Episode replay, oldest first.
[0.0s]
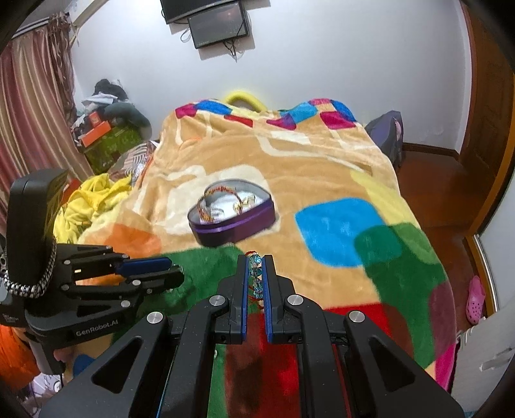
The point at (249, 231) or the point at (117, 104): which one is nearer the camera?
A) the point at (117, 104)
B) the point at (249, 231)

B)

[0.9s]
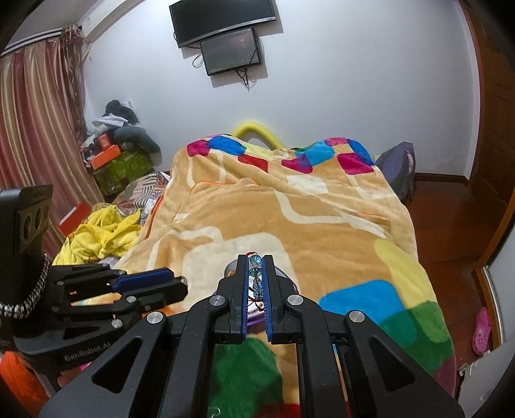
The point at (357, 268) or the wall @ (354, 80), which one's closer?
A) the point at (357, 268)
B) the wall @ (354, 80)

A)

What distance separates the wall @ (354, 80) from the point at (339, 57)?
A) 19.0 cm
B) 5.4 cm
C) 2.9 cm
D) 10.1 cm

A)

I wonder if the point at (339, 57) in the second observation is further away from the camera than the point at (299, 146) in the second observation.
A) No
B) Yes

A)

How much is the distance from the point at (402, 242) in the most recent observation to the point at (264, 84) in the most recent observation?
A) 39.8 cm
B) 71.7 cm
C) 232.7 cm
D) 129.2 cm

D)

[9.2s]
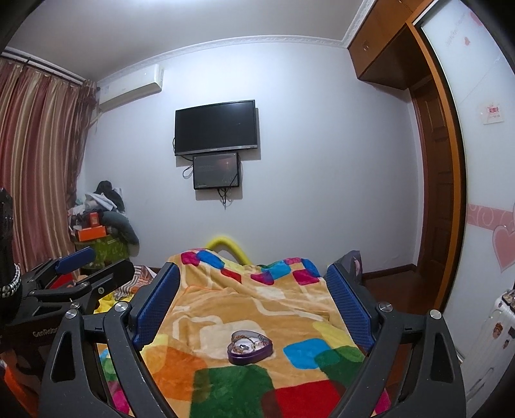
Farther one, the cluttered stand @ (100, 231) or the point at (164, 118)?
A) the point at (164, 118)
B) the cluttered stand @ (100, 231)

A)

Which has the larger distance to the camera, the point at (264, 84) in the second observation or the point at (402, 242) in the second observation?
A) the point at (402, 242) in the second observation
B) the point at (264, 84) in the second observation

B)

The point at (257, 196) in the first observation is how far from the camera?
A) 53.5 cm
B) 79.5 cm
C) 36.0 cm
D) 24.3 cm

D)

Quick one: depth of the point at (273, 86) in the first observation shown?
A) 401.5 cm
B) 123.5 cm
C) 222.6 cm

B)

